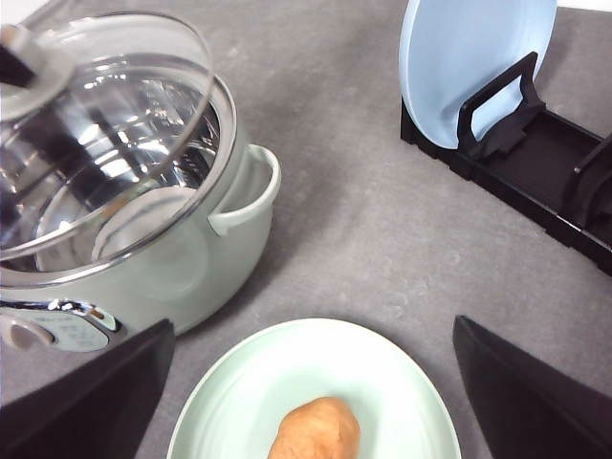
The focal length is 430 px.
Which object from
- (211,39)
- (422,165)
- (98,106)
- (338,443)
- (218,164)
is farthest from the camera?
(211,39)

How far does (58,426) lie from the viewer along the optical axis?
0.07 m

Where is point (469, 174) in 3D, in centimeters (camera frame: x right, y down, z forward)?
(15.3, -5.3, 43.0)

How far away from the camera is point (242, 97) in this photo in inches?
22.02

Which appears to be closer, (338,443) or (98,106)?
(338,443)

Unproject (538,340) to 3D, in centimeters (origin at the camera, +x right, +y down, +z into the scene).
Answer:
(17.6, 8.8, 34.0)

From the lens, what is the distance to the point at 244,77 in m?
0.58

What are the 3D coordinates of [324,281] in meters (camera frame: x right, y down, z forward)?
(0.009, 0.049, 0.394)

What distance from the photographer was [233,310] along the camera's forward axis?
39.0cm

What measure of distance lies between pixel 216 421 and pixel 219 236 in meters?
0.14

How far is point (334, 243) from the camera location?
0.42 meters

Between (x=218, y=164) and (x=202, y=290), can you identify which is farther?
(x=202, y=290)

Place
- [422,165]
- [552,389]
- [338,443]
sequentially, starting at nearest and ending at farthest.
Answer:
1. [552,389]
2. [338,443]
3. [422,165]

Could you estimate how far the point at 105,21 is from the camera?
361mm

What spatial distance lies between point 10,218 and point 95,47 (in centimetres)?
16.5

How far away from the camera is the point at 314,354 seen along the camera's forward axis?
1.143 ft

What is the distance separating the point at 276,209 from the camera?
1.470ft

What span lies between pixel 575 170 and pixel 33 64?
0.40 meters

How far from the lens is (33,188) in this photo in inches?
16.07

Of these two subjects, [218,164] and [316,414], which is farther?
[218,164]

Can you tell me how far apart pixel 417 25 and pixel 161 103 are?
0.770ft

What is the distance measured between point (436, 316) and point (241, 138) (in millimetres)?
215
